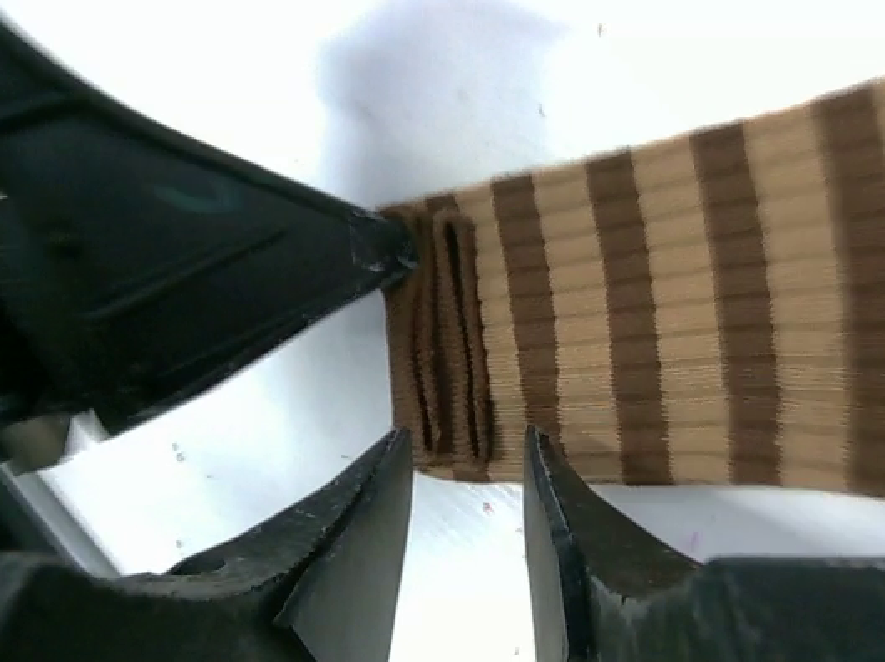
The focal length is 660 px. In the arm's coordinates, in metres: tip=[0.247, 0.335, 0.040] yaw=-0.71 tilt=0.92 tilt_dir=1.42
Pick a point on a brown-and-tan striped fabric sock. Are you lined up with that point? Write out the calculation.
Brown-and-tan striped fabric sock: at (763, 300)
Spot straight below the gripper: (525, 428)
Gap right in the picture ≈ 0.057 m
Gap up in the picture ≈ 0.033 m
Picture right, in the arm's axes = (cos(yaw), sin(yaw)) = (cos(-0.71), sin(-0.71)) = (0.758, -0.652)
Picture up, in the arm's axes = (-sin(yaw), cos(yaw)) = (0.652, 0.758)
Move = gap right × picture right + gap up × picture up = 0.057 × (0.758, -0.652) + 0.033 × (0.652, 0.758) = (0.065, -0.012) m
New position = tip + move = (0.247, 0.335) + (0.065, -0.012) = (0.312, 0.323) m
Length of the move = √(0.065² + (-0.012)²) = 0.066 m
Lined up (within 0.02 m)? 0.066 ≥ 0.02, so no
